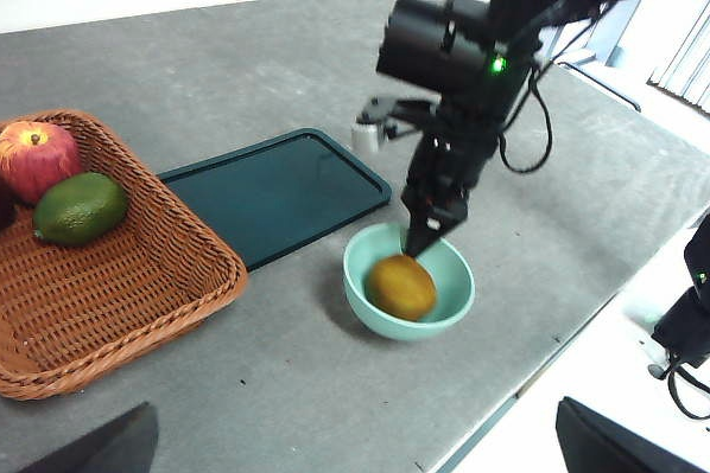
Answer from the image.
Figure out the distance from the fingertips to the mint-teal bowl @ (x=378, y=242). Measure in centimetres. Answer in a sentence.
Measured from the fingertips, the mint-teal bowl @ (x=378, y=242) is 40.7 cm away.

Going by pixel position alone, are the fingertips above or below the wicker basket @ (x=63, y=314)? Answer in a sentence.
The fingertips appear below the wicker basket @ (x=63, y=314) in the image.

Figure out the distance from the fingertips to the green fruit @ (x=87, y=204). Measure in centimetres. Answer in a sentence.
Measured from the fingertips, the green fruit @ (x=87, y=204) is 42.4 cm away.

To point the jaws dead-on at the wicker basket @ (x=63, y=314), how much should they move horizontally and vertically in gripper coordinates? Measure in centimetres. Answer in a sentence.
Aligning the claw with the wicker basket @ (x=63, y=314) in the gripper's frame takes 24.1 cm to the left and 10.6 cm down.

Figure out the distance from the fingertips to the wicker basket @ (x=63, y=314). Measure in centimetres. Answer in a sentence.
Measured from the fingertips, the wicker basket @ (x=63, y=314) is 39.8 cm away.

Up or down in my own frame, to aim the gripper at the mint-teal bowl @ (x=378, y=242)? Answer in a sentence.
In gripper coordinates, pointing straight at the mint-teal bowl @ (x=378, y=242) requires the gripper to move down.

